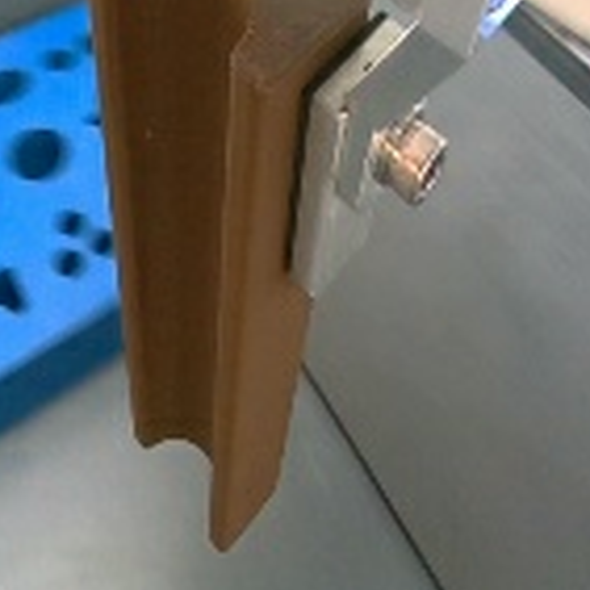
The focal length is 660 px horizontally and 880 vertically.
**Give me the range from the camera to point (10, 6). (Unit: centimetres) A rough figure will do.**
Somewhere near 53 centimetres.

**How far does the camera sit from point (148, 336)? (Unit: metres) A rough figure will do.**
Roughly 0.18 metres from the viewpoint.

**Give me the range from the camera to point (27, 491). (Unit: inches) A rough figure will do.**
That's 16 inches.

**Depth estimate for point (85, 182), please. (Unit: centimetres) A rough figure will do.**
Roughly 46 centimetres.

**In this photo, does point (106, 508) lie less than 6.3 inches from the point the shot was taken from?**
no

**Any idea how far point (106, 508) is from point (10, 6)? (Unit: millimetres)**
About 337 millimetres, straight-line.

